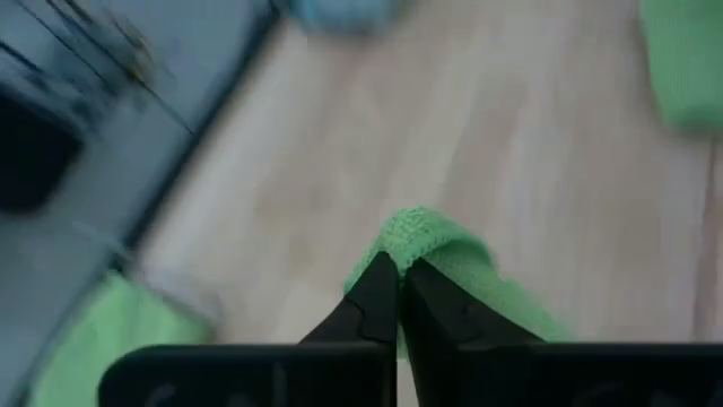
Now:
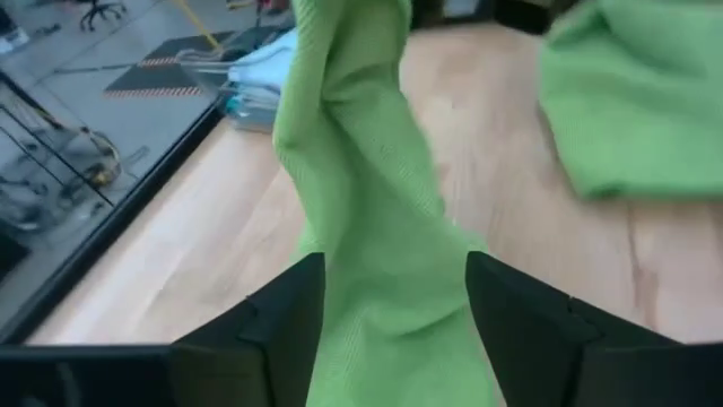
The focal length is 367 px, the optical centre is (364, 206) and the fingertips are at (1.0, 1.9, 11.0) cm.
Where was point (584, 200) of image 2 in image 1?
[670, 131]
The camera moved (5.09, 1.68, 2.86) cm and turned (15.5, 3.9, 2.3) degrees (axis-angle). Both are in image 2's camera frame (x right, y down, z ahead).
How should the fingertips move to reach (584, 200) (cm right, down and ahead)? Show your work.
In image 1: (670, 131)
Lens distortion: small
Without the rotation = (670, 131) rotated by (-15.5, -3.9, -2.3) degrees = (623, 222)
Disparity in x = 623 - 584 = 39 px
Pixels from centre = 623 - 364 = 259 px
Depth = (focal length · move right - pixels from centre · move ahead) / disparity = (367 · 5.09 - 259 · 2.86) / 39 = (1868.03 - 740.74) / 39 = 1127.29 / 39 = 28.9 cm
Right of the camera ≈ 17.5 cm
Down from the camera ≈ -0.5 cm
Offset = (right, down, depth) - fingertips = (17.5, -0.5, 28.9) - (1.0, 1.9, 11.0) = (16.5, -2.4, 17.9) cm
Between the fingers? no
